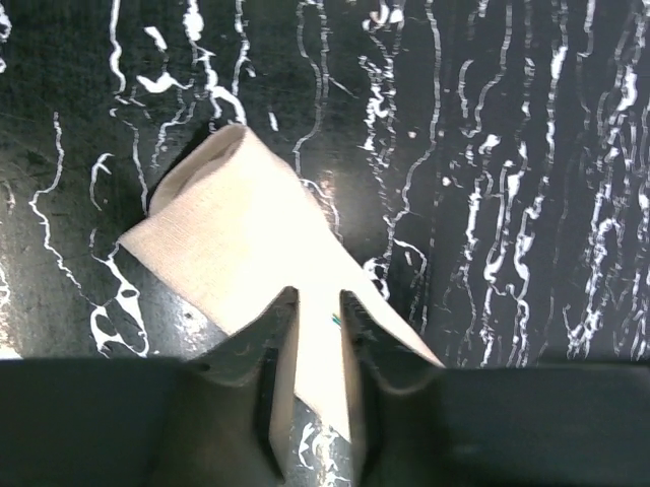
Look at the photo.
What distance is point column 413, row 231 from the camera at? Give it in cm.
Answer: 29.3 centimeters
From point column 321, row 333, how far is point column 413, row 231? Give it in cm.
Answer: 10.7 centimeters
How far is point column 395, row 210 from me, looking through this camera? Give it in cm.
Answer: 28.0 centimeters
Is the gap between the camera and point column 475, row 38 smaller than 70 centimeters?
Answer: yes
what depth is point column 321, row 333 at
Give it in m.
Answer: 0.239 meters
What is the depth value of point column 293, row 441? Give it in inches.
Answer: 11.0 inches
